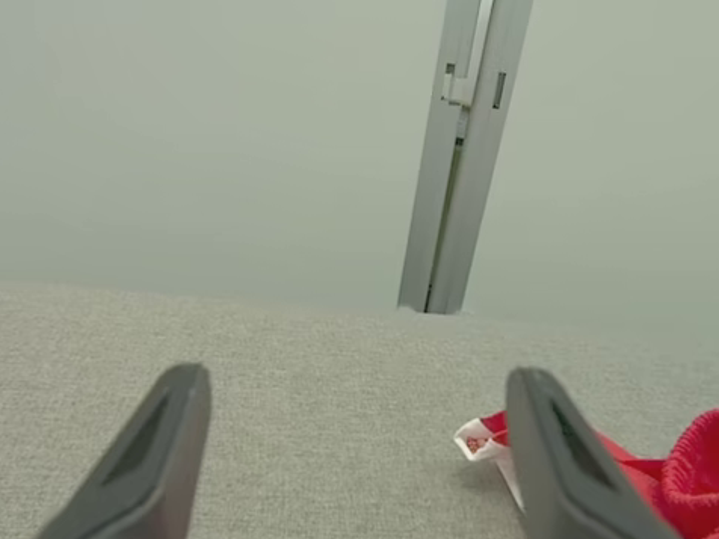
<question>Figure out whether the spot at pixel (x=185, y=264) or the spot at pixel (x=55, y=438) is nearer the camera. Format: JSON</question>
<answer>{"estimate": "spot at pixel (x=55, y=438)"}</answer>
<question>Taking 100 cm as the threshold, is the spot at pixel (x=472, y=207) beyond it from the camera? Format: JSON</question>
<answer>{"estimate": false}</answer>
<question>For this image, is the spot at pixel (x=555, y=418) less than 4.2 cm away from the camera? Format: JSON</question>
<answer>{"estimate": false}</answer>
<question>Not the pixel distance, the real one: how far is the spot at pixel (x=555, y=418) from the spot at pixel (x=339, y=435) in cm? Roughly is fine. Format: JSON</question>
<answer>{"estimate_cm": 26}</answer>
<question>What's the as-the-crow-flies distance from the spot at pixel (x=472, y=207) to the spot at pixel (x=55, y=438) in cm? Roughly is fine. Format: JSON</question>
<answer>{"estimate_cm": 57}</answer>
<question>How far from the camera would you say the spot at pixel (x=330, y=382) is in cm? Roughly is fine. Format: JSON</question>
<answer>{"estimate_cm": 39}</answer>
